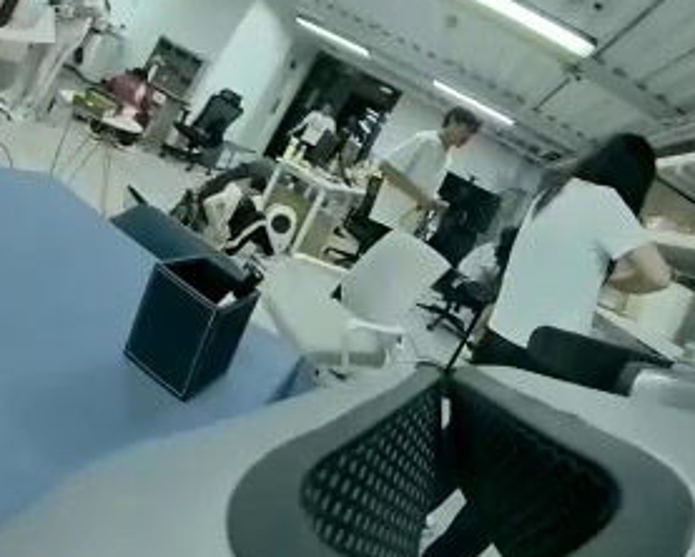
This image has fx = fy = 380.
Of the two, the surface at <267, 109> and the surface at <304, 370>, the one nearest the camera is the surface at <304, 370>.
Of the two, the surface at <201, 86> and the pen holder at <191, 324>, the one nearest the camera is the pen holder at <191, 324>.
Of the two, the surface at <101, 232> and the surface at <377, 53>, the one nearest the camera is the surface at <101, 232>.
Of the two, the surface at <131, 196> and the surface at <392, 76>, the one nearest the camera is the surface at <131, 196>.
